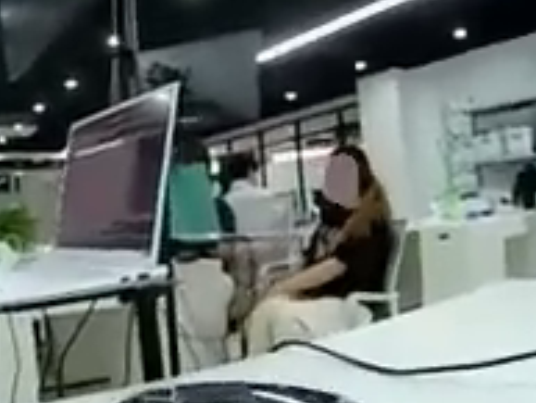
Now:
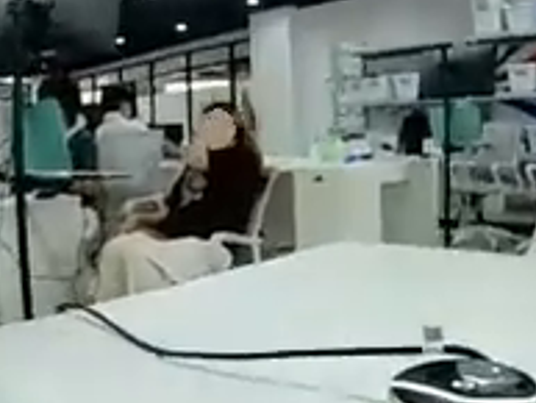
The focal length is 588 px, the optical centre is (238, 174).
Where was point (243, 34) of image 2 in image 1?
[350, 100]
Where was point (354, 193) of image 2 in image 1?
[479, 249]
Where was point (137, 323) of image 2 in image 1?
[361, 352]
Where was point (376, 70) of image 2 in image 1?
[486, 127]
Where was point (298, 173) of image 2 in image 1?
[423, 232]
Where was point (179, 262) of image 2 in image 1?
[322, 321]
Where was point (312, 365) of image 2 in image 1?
[535, 369]
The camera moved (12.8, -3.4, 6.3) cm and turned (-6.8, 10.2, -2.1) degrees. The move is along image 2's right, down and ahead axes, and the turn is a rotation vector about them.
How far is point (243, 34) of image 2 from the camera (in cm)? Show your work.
Same point in image 1: (350, 100)
Lens distortion: small
Corrected for the turn = (350, 100) rotated by (6.8, -10.2, 2.1) degrees = (249, 32)
Shift in x = 249 - 243 = 6 px, too small to triangulate
Estimated depth ~ 601.8 cm
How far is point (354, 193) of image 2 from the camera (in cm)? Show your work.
Same point in image 1: (479, 249)
Lens distortion: too large to triangulate
Estimated depth ~ 347.8 cm
